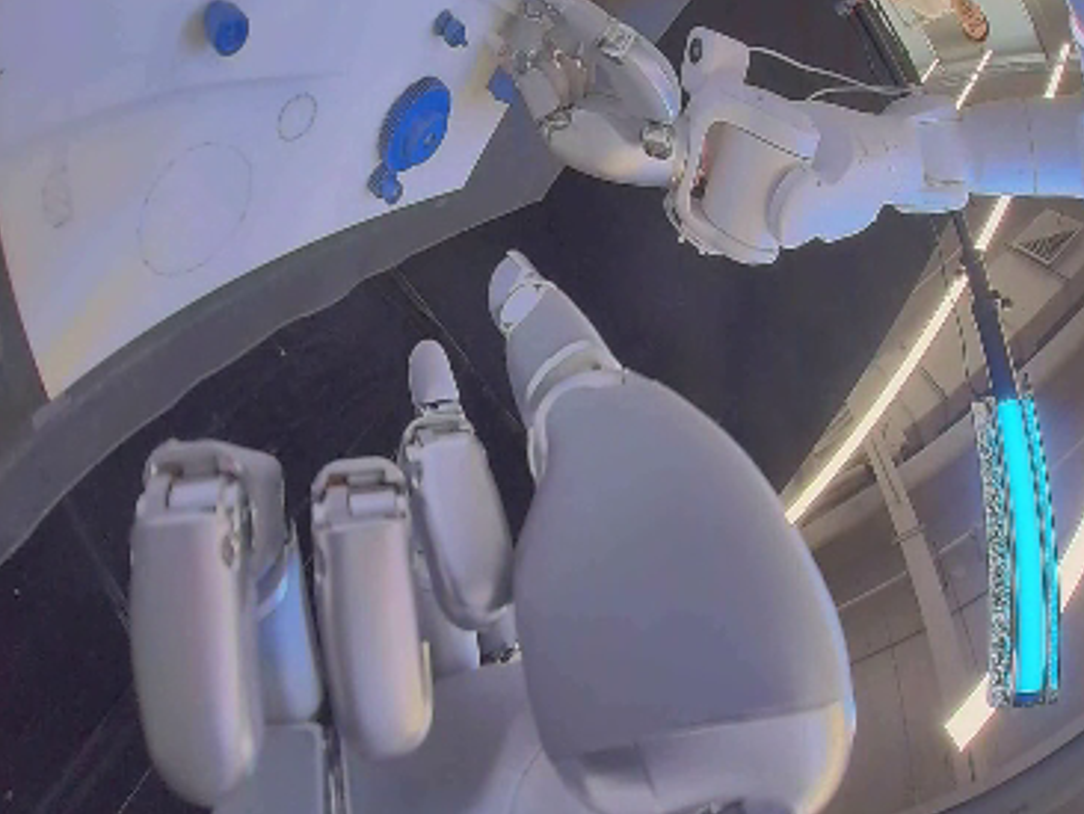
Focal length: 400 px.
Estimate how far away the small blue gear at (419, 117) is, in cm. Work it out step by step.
Physical size ≈ 5.9 cm
Edge pixels: (393, 170), (438, 80)
Size in the image = sqrt((438 - 393)^2 + (170 - 80)^2) = 101 px
Distance = focal length * physical size / size in the image = 400 * 5.9 / 101 = 23.4 cm
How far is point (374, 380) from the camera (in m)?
0.852
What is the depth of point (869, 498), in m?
2.181
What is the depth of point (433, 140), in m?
0.255
